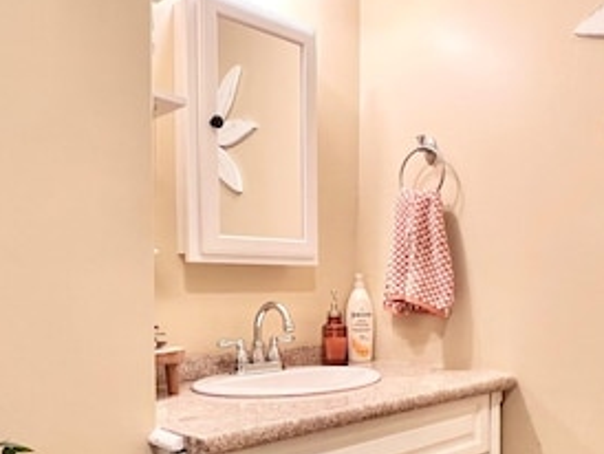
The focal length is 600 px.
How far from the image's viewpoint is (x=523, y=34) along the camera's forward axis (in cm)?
164

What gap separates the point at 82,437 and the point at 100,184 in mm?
416

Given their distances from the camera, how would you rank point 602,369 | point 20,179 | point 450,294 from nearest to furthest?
point 20,179
point 602,369
point 450,294

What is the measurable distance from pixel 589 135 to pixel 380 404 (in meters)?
0.86

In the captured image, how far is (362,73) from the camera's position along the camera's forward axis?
6.91 feet

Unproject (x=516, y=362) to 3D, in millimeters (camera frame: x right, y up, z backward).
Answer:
(599, -376, -1566)

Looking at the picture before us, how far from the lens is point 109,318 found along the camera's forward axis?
41.4 inches

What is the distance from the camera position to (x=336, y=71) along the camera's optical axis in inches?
81.1

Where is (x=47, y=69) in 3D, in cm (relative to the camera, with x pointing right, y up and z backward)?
(-38, 23, -104)

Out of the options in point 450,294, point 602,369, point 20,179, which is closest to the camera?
point 20,179

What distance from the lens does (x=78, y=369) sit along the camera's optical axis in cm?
101

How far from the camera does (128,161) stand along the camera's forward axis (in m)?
1.10

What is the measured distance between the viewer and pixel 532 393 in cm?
152

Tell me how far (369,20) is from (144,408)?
151cm

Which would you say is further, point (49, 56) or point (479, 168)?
point (479, 168)

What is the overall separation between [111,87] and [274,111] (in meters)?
0.81

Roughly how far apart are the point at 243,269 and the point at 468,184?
699 mm

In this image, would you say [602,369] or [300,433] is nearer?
[300,433]

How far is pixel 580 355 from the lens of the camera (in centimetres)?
143

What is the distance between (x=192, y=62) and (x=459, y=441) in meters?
1.20

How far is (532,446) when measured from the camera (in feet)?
4.94

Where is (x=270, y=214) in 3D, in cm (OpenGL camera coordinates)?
(-8, 2, -182)

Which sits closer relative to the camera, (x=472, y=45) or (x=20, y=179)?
(x=20, y=179)
